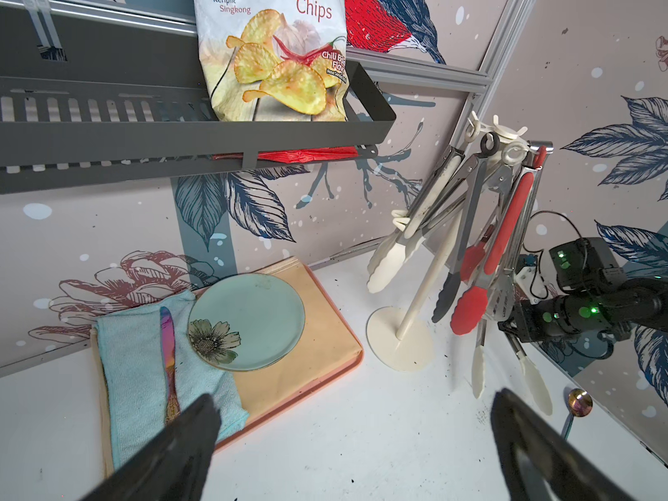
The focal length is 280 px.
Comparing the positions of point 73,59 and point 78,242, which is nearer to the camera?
point 73,59

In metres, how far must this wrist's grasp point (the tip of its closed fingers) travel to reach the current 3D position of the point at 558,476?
0.06

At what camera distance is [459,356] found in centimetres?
56.8

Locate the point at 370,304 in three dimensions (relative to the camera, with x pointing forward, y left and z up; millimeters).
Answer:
(628, -82, -112)

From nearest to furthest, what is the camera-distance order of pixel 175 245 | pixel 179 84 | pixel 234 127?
1. pixel 234 127
2. pixel 179 84
3. pixel 175 245

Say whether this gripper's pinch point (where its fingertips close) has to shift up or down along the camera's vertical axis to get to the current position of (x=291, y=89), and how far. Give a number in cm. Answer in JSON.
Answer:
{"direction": "up", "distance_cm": 21.0}

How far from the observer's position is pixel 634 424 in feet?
1.84

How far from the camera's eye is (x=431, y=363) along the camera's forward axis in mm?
547

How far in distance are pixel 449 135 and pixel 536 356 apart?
555mm

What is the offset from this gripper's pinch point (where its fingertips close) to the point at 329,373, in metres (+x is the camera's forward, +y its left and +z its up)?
(0.393, 0.013, -0.149)

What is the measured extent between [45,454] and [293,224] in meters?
0.48

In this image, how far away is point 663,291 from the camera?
311 mm

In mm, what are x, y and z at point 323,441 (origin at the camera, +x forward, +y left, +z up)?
(423, 14, -264)

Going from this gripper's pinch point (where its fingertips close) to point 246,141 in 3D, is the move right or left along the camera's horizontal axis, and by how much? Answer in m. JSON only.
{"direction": "left", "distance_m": 0.091}

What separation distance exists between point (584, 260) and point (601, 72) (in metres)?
0.35

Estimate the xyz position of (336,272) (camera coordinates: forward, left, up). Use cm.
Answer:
(68.3, -0.9, -5.0)

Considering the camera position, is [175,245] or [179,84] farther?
[175,245]

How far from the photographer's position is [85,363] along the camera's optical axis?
0.45 metres

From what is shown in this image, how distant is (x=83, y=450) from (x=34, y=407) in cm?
9.5

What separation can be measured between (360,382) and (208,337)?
27.0 cm

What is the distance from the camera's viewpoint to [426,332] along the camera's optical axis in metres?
0.60

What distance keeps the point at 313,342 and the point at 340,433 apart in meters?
0.14

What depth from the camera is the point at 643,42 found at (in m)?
0.43

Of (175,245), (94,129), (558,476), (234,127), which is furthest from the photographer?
(175,245)

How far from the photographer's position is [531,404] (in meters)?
0.52

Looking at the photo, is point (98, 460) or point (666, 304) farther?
point (98, 460)

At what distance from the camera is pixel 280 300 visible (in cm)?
56.8
